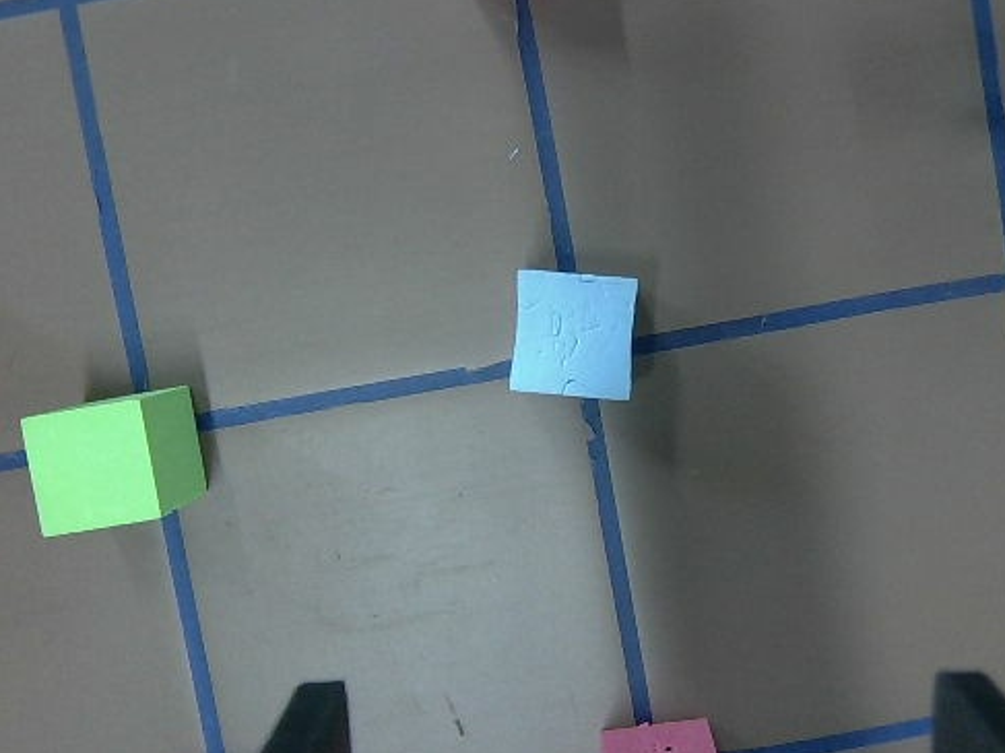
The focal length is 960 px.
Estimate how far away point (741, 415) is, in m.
0.526
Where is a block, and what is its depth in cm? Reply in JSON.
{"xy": [116, 463], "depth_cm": 47.0}
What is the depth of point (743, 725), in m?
0.536
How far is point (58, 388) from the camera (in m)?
0.529
